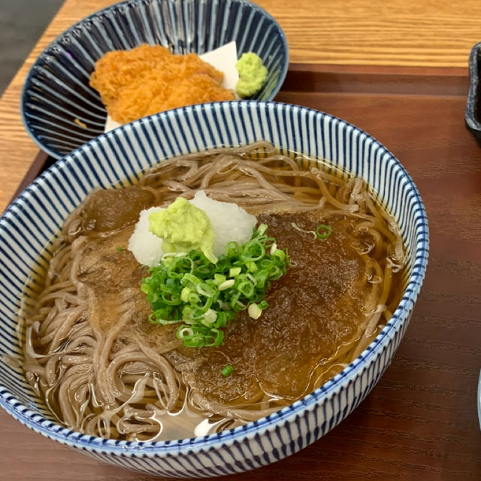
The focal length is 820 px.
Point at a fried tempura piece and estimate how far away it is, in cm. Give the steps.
Location: (155, 82)
Endpoints: (90, 82), (231, 91)
Span in the image = sqrt((231 - 90)**2 + (91 - 82)**2) = 141 px
Real span ~ 8.8 cm
Depth = focal length * real span / span in the image = 820 * 8.8 / 141 = 51.2 cm
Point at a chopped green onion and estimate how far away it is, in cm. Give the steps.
Location: (213, 288)
Endpoints: (148, 318), (286, 255)
Span in the image = sqrt((286 - 148)**2 + (318 - 255)**2) = 152 px
Real span ~ 6.2 cm
Depth = focal length * real span / span in the image = 820 * 6.2 / 152 = 33.4 cm
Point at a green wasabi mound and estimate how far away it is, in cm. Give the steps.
Location: (183, 228)
Endpoints: (152, 212), (216, 258)
Span in the image = sqrt((216 - 152)**2 + (258 - 212)**2) = 79 px
Real span ~ 3.2 cm
Depth = focal length * real span / span in the image = 820 * 3.2 / 79 = 33.2 cm
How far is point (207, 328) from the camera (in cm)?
32.7
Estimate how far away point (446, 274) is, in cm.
38.5
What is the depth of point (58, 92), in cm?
52.4
